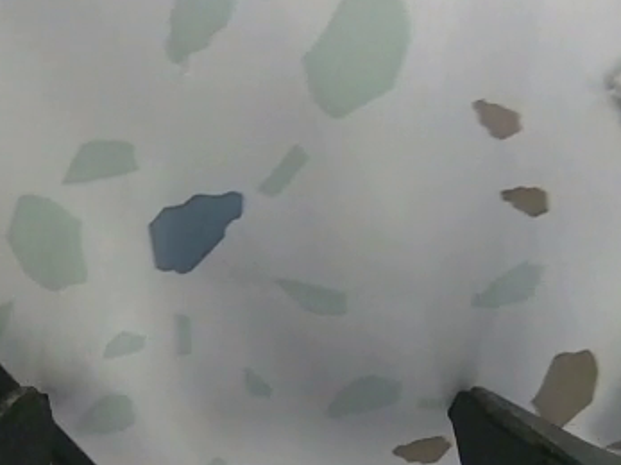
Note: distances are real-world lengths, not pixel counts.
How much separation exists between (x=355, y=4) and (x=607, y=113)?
0.04 metres

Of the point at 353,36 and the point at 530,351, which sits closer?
the point at 353,36

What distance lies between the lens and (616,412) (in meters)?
0.15

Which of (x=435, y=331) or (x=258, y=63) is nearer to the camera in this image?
(x=258, y=63)

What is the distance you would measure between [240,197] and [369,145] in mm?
24

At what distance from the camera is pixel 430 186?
127 mm

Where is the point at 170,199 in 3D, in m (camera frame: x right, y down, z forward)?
(-0.025, -0.006, 0.127)

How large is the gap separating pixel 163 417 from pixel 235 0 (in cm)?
8.9

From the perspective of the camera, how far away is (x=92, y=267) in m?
0.13

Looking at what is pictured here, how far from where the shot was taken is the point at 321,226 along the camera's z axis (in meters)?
0.13

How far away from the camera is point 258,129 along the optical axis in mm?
122

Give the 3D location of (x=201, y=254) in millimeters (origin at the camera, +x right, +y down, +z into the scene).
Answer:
(-21, 4, 133)

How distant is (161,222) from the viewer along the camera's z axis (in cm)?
12.9

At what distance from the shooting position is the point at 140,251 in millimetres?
132

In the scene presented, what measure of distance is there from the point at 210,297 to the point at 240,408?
2.9cm

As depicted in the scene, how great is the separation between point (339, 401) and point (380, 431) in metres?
0.01

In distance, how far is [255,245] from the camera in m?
0.13

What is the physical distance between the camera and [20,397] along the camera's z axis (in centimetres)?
13.1

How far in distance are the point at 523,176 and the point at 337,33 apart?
0.04 meters

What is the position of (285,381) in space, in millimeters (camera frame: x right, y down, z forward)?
(-5, 32, 147)

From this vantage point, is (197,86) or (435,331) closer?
(197,86)
